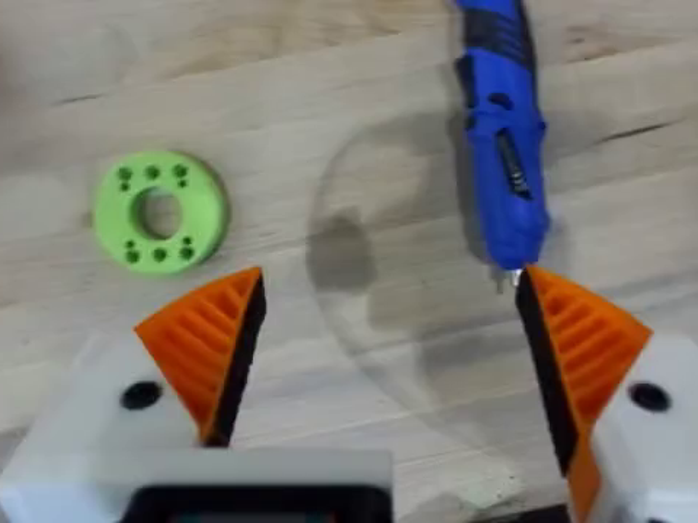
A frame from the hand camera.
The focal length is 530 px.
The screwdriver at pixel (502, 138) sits 34.3 cm from the camera.
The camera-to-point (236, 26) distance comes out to 38.4 cm.
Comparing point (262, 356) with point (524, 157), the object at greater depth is point (262, 356).
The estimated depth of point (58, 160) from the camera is 40.1 cm.
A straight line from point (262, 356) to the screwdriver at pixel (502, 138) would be 23.6 cm long.
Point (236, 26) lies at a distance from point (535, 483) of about 41.4 cm.
